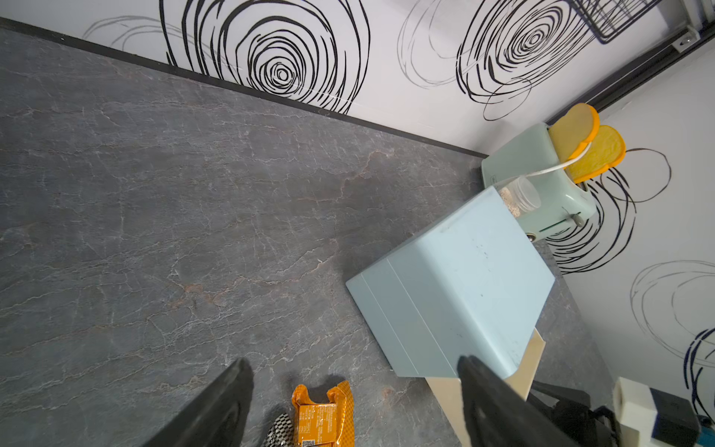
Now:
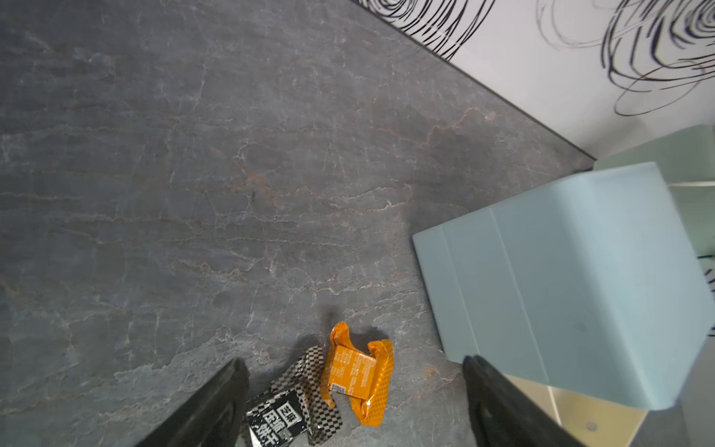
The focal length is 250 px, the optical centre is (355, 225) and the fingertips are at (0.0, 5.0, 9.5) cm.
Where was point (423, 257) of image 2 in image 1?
[357, 299]
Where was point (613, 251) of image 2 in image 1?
[464, 277]
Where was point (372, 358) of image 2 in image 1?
[332, 404]
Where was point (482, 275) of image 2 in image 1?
[397, 307]
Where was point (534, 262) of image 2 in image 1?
[423, 294]
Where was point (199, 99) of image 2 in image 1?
[123, 235]
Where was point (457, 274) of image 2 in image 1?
[382, 310]
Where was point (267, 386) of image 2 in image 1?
out of view
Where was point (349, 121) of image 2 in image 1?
[268, 203]
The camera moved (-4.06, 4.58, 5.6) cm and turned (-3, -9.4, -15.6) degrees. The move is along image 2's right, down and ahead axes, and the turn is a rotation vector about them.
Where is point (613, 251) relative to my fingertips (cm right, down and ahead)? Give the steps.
Same point in image 1: (464, 277)
Lens distortion: small
Without the rotation = (464, 277) rotated by (3, 9.4, 15.6) degrees = (496, 302)
Disparity in x = 496 − 613 = -117 px
Pixels from centre = 496 − 355 = 141 px
Depth = (focal length × move right − pixels from centre × move ahead) / disparity = (250 × (-4.06) − 141 × 5.6) / (-117) = (-1015 − 789.6) / (-117) = -1804.6 / (-117) = 15.4 cm
Right of the camera = (x − centre x) × depth / focal length = (613 − 355) × 15.4 / 250 = 15.9 cm
Down from the camera = (y − centre y) × depth / focal length = (251 − 225) × 15.4 / 250 = 1.6 cm
From the fingertips = (right, down, depth) − fingertips = (15.9, 1.6, 15.4) − (0.0, 5.0, 9.5) = (15.9, -3.4, 5.9) cm
Would closing now pinch that exact spot? no
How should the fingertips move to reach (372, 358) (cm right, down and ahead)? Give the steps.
Same point in image 1: (332, 404)
Lens distortion: small, but non-square pixels can throw off triangulation
Estimated depth ≈ 22.2 cm
Right of the camera ≈ 1.5 cm
Down from the camera ≈ 11.1 cm
From the fingertips = (right, down, depth) − fingertips = (1.5, 11.1, 22.2) − (0.0, 5.0, 9.5) = (1.5, 6.1, 12.7) cm
Would closing now pinch that exact spot? no
